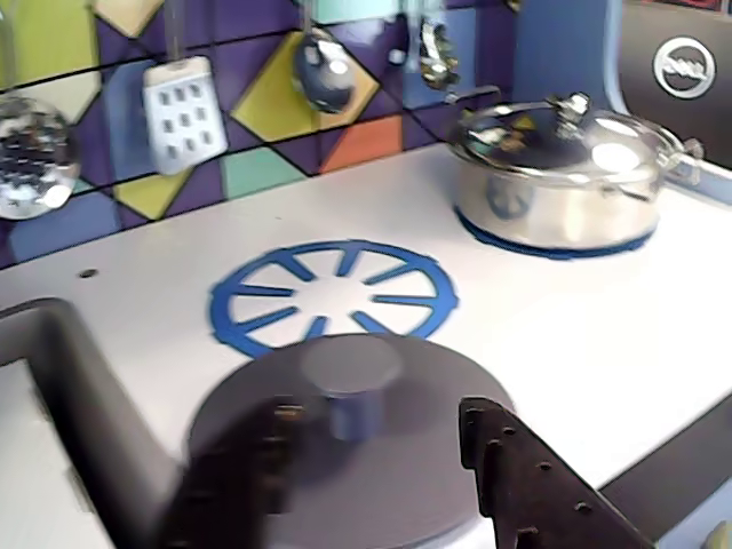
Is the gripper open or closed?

The gripper is open, with its two fingers apart.

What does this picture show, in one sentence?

A gripper's dark fingers are over a round grey lid in what looks like a toy kitchen, with a shiny metal pot further back on a white counter.

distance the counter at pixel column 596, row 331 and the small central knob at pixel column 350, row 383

11 centimeters

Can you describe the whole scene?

A white kitchen counter has a blue ring-shaped burner in the middle and a shiny metal pot with a lid on another blue burner at the back right. Utensils, including a white slotted spatula, hang in front of a colourful mosaic-patterned wall, and part of a grey sink is at the left. In the foreground, two dark gripper fingers are over a round grey lid with a knob.

